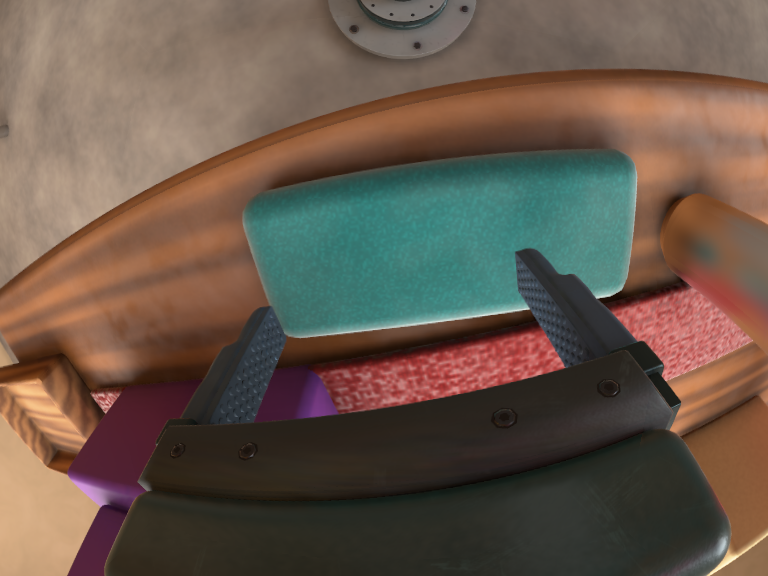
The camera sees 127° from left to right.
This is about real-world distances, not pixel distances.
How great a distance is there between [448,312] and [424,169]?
3.00 inches

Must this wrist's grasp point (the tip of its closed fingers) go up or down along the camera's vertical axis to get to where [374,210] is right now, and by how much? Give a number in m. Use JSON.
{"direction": "up", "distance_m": 0.041}

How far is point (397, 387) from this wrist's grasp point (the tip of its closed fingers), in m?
0.100

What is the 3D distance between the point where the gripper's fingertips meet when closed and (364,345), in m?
0.087

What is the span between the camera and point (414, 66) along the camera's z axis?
2.564 ft

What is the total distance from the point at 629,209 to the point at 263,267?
20.0cm

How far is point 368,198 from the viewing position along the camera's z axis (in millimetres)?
157

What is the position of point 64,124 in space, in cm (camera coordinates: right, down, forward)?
(-121.7, -62.3, 81.3)

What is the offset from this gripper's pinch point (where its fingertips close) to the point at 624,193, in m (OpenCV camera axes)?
(0.122, -0.054, -0.006)

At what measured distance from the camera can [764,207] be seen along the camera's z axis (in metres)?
0.160

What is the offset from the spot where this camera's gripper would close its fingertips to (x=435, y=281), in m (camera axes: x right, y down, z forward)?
(0.022, -0.008, 0.023)

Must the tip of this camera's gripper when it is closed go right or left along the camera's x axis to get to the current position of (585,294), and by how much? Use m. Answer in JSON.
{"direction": "right", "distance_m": 0.061}

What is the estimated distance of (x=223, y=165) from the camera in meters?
0.178

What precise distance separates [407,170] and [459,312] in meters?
0.080

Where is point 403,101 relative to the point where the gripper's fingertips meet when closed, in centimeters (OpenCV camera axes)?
(0.6, -10.2, 1.0)

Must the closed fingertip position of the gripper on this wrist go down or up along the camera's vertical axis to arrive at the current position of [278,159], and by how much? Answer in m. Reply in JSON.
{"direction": "up", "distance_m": 0.075}

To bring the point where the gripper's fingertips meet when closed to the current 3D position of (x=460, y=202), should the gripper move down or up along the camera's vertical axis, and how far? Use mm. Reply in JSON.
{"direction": "up", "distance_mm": 44}

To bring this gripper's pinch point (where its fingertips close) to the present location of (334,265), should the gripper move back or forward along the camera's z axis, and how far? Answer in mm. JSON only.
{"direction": "forward", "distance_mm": 20}

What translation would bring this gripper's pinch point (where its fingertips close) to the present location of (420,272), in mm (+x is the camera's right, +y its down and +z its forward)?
(14, -12, 21)

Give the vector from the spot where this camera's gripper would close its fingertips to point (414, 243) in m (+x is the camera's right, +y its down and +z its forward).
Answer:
(0.010, -0.026, 0.013)
